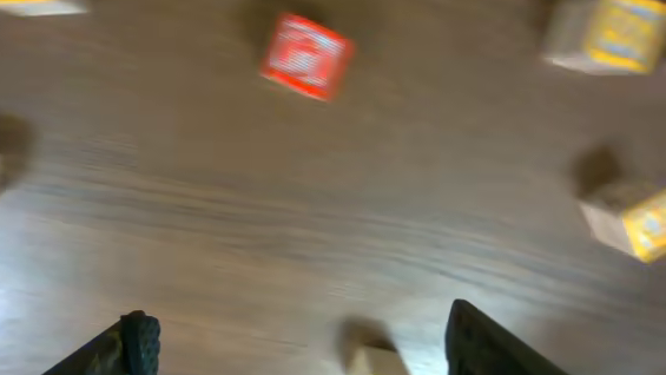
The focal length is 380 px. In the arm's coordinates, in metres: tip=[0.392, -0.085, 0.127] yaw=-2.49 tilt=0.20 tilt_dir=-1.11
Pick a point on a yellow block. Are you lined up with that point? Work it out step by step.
Yellow block: pixel (625, 35)
Going straight down, the gripper lands at: (279, 192)
Error right in the picture: about 0.168 m
Error up in the picture: about 0.087 m
Picture right, in the arm's axes = (cos(yaw), sin(yaw)) = (cos(-2.49), sin(-2.49)) = (-0.795, -0.606)
Picture up, in the arm's axes = (-sin(yaw), cos(yaw)) = (0.606, -0.795)
Move = error right * picture right + error up * picture up = 0.168 * (-0.795, -0.606) + 0.087 * (0.606, -0.795) = (-0.081, -0.171) m
Target = tip + move = (0.392, -0.085) + (-0.081, -0.171) = (0.311, -0.256) m
Length of the move = sqrt((-0.081)^2 + (-0.171)^2) = 0.189 m
Lined up (within 0.02 m)? 0.189 >= 0.02, so no
